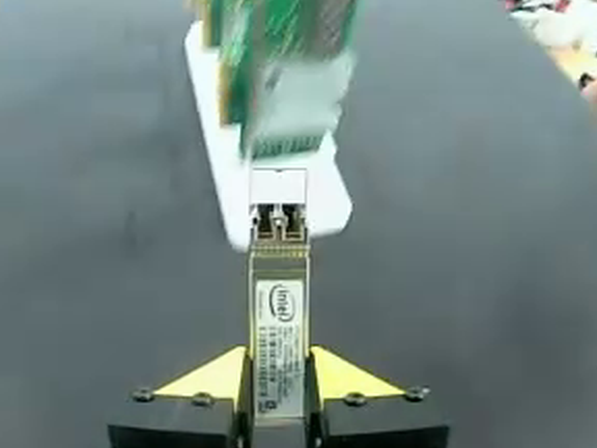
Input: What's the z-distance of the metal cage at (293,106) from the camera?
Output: 8.9 inches
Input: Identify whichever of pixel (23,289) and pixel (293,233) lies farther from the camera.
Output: Pixel (23,289)
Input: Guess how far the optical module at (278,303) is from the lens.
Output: 4.4 inches
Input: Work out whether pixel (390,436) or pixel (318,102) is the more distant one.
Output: Pixel (318,102)
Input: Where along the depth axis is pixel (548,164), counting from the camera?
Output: 13.9 inches
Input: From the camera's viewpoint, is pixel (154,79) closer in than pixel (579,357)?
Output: No
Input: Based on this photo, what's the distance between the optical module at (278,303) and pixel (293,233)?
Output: 0.7 inches
